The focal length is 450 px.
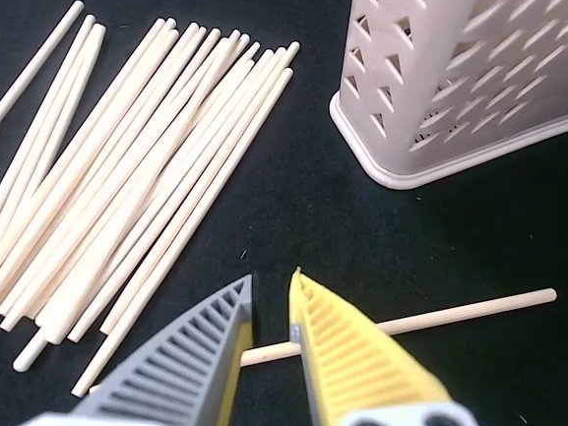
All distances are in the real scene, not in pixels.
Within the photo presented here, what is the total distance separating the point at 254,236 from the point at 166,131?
7.6 cm

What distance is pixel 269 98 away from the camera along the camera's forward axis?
0.809 ft

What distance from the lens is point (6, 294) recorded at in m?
0.19

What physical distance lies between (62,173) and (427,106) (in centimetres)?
17.0

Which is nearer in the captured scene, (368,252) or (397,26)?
(397,26)

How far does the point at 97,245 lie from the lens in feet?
0.65

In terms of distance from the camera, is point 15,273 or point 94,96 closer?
point 15,273

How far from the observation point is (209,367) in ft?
0.30

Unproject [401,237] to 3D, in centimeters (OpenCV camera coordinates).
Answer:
(5.4, 1.1, 20.8)

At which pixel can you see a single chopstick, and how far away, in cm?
[448, 316], 18.6 cm

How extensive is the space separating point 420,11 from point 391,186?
0.09 m

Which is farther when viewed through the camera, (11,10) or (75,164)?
(11,10)

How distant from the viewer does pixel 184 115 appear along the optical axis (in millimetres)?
237

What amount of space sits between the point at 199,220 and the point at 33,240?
72 mm

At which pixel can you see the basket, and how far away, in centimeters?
(468, 79), 16.8 centimeters

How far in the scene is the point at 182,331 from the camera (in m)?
0.11

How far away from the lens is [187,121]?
235 millimetres

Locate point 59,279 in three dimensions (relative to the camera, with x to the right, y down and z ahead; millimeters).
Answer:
(-96, 29, 191)

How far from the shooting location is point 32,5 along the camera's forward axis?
0.947 ft
